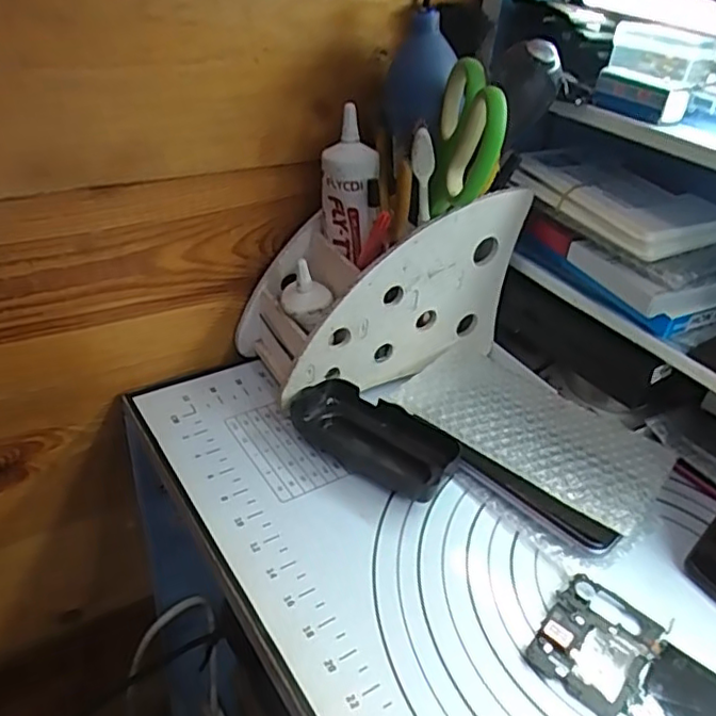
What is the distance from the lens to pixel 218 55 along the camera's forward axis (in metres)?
0.358

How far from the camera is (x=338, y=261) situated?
0.445 meters

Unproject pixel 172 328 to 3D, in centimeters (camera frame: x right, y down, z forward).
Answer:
(-12.8, -2.0, 44.7)

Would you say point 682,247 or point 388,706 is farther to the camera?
point 682,247

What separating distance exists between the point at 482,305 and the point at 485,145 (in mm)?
160

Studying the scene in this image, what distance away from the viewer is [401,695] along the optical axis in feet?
0.996

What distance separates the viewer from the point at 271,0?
0.356 metres

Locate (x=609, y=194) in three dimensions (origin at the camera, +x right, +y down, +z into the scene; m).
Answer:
(0.162, -0.105, 0.418)

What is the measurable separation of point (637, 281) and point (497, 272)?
102 mm

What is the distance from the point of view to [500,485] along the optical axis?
404 mm

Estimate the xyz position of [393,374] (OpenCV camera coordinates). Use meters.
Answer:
(0.026, 0.012, 0.474)

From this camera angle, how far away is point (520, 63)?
0.345 metres

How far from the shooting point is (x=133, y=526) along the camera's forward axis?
52.7 centimetres

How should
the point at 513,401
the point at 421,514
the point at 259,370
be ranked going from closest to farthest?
the point at 421,514 < the point at 513,401 < the point at 259,370

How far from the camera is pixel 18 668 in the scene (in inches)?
21.39

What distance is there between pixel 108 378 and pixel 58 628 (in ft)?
0.817

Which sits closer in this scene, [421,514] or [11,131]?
[11,131]

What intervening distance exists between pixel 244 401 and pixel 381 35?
0.257 meters

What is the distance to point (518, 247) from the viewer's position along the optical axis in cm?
46.1

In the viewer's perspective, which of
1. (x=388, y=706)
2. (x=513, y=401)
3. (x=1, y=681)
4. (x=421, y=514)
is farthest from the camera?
(x=1, y=681)

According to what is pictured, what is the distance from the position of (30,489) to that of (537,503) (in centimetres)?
34.2

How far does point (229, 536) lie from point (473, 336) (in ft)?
0.776

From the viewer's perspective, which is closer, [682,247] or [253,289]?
[682,247]
